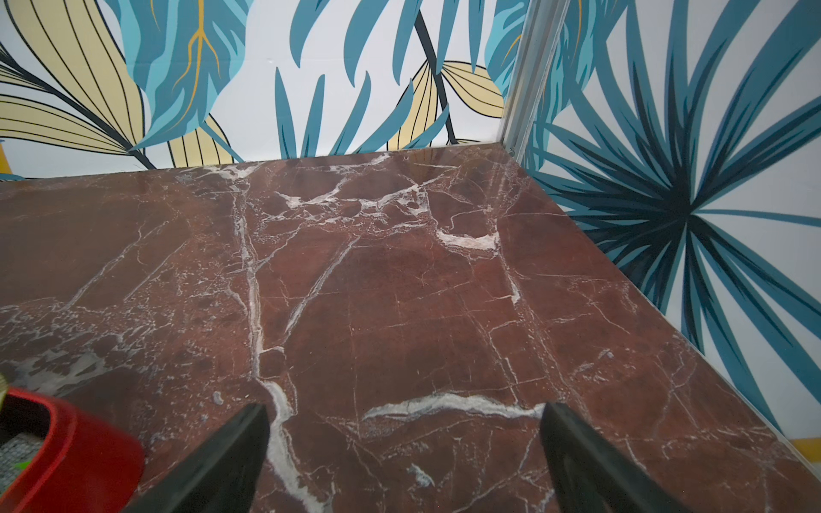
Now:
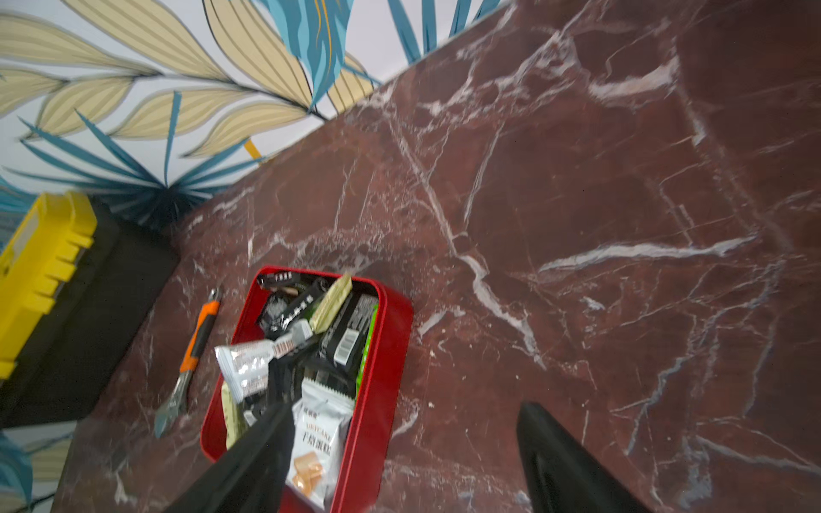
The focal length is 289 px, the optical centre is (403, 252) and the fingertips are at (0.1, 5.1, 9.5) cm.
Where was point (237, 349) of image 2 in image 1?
out of view
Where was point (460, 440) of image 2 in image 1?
out of view
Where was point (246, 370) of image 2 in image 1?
out of view
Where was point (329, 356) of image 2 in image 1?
out of view
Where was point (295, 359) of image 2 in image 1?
out of view
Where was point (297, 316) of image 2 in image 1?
out of view
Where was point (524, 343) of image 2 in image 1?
out of view
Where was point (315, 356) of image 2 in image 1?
out of view
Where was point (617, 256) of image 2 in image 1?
[452, 407]
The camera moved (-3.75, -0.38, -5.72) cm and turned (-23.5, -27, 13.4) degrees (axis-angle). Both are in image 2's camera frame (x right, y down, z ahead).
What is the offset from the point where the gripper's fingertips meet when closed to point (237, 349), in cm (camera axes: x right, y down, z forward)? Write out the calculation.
Match in image 1: out of view, so can't triangulate
Estimated depth ≈ 29.2 cm
Right of the camera ≈ -16.7 cm
Down from the camera ≈ 9.2 cm
From the fingertips = (right, down, depth) - fingertips = (-16.7, 9.2, 29.2) - (0.1, 5.1, 9.5) = (-16.8, 4.1, 19.7) cm
Between the fingers? no
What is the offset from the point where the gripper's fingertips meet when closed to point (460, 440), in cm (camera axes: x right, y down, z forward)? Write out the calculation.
Match in image 1: out of view, so can't triangulate
Estimated depth ≈ 23.5 cm
Right of the camera ≈ 4.7 cm
Down from the camera ≈ 14.3 cm
From the fingertips = (right, down, depth) - fingertips = (4.7, 14.3, 23.5) - (0.1, 5.1, 9.5) = (4.6, 9.2, 14.0) cm
Between the fingers? no
